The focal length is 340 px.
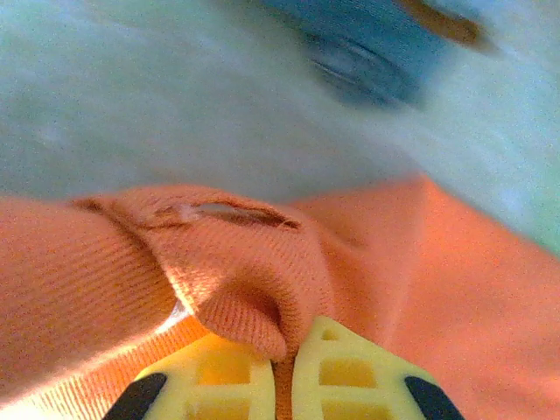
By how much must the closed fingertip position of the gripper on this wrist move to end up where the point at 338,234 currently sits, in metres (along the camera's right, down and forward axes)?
(0.034, -0.015, 0.114)

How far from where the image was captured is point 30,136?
0.158m

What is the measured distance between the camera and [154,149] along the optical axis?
0.582 feet

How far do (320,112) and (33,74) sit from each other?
0.488 ft

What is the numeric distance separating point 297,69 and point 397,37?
0.189ft

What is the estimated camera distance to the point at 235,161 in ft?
0.634

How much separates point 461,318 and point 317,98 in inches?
7.59

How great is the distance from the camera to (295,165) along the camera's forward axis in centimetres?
20.6

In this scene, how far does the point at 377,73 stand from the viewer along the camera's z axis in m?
0.192

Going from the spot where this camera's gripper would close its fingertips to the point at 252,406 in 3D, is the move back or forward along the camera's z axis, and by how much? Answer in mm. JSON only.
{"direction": "back", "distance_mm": 40}

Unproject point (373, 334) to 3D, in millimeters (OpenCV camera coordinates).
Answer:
(57, 76, 209)

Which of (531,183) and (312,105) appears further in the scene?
(531,183)

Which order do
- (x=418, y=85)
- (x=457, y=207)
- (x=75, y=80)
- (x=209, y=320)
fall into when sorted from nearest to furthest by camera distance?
(x=209, y=320) < (x=75, y=80) < (x=418, y=85) < (x=457, y=207)

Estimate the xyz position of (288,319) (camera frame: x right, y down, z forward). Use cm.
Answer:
(0.2, 2.4, 7.6)

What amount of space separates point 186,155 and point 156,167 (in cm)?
1.7

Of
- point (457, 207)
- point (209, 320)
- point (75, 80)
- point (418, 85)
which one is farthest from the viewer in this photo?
point (457, 207)

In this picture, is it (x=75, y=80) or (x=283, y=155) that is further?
(x=283, y=155)

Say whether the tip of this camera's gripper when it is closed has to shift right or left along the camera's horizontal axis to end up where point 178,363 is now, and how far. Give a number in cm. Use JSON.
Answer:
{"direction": "left", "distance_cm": 2.1}

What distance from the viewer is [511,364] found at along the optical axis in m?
0.274

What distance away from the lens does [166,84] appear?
7.01 inches

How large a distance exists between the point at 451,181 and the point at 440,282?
0.243ft

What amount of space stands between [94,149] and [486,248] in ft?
0.908

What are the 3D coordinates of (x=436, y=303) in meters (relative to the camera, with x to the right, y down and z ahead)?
(0.112, 0.067, 0.246)

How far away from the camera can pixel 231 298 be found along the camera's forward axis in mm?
76

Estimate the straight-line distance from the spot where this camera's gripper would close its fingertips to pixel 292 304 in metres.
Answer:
0.020

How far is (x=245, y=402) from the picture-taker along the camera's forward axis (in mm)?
58

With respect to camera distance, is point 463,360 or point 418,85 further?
point 463,360
